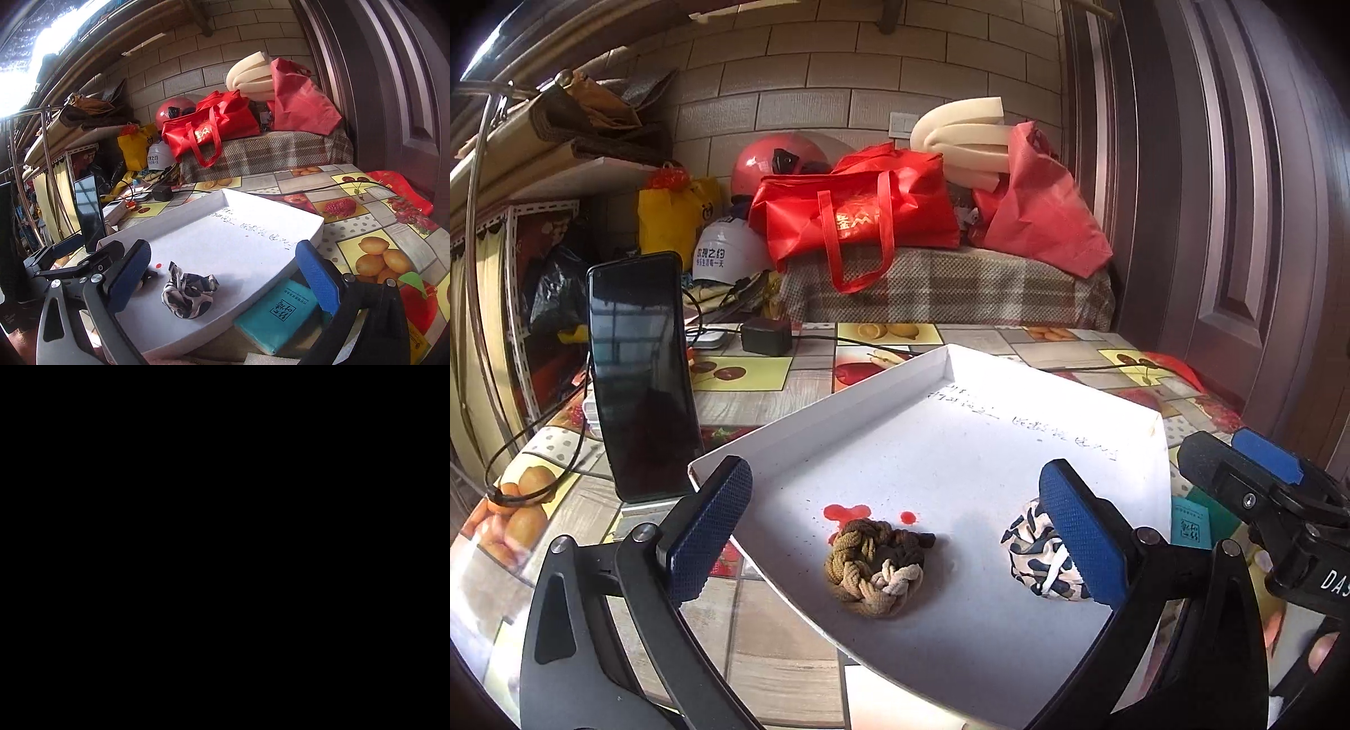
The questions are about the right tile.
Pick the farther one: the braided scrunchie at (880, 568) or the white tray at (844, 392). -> the white tray
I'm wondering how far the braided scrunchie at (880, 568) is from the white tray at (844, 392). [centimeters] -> 15.0 centimeters
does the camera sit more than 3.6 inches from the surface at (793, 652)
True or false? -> true
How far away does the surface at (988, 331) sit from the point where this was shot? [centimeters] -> 56.7 centimeters
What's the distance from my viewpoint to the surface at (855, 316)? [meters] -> 0.681 meters
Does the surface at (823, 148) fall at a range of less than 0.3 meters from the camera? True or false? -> false
